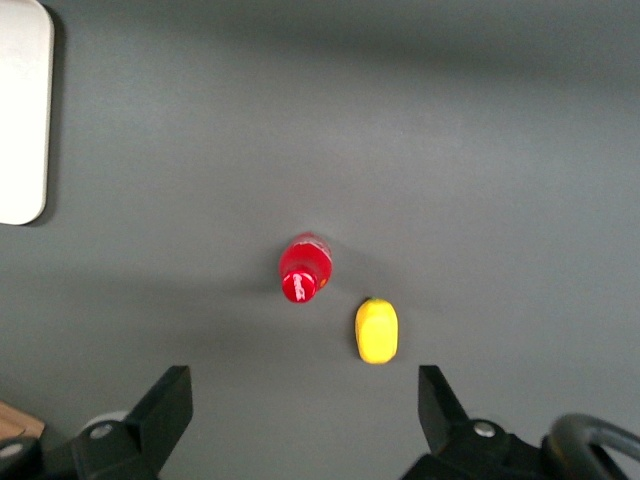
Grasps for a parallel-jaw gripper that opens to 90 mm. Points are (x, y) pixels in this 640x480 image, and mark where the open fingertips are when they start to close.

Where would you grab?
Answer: [[347, 329], [402, 324]]

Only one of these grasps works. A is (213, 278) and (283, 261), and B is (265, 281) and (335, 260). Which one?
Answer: B

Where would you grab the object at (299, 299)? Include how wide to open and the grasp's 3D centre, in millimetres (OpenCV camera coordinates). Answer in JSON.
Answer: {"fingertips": [[264, 263], [335, 292]], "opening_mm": 66, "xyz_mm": [-21, 32, 329]}

